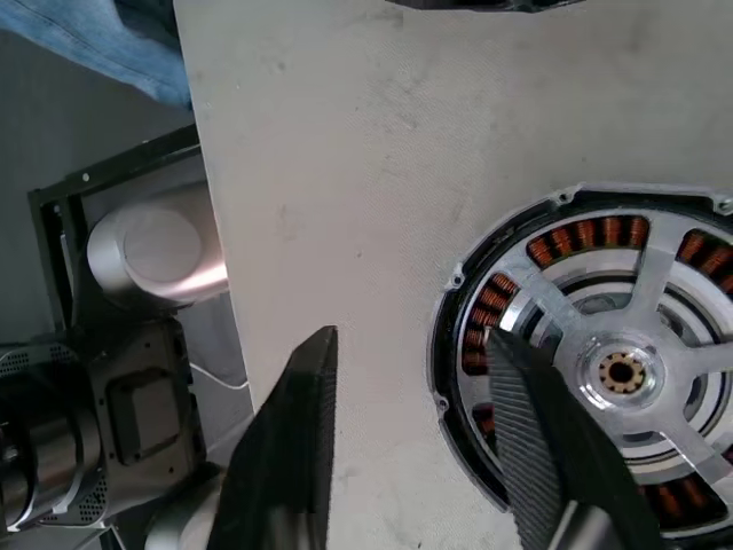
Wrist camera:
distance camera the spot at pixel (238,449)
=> 6.7 cm.
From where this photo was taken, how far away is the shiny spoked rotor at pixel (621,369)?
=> 9.6 cm.
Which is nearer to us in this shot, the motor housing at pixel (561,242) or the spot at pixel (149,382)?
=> The motor housing at pixel (561,242).
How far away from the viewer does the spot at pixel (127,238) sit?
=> 34.0 cm.
